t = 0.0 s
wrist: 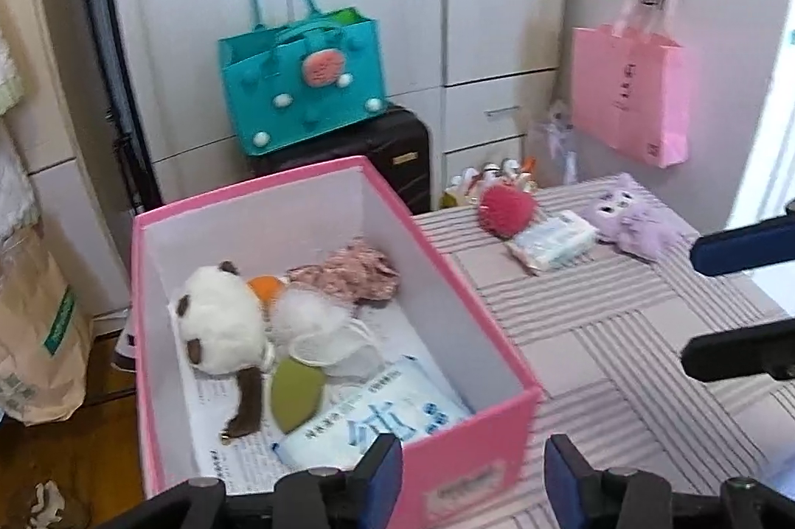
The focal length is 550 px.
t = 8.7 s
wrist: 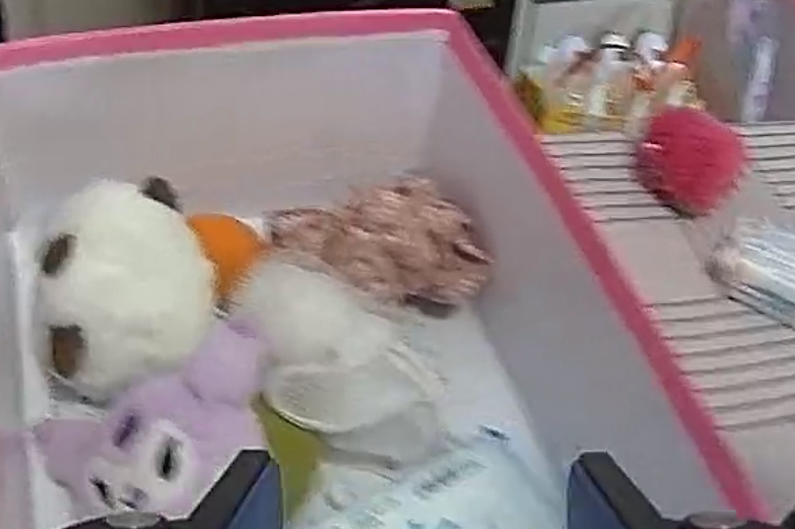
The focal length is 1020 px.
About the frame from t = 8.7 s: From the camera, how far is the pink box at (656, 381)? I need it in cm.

30.3 cm from the camera.

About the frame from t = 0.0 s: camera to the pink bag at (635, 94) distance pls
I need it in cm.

Looks like 105.1 cm.

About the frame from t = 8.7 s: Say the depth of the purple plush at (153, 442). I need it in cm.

Roughly 30.7 cm from the viewpoint.

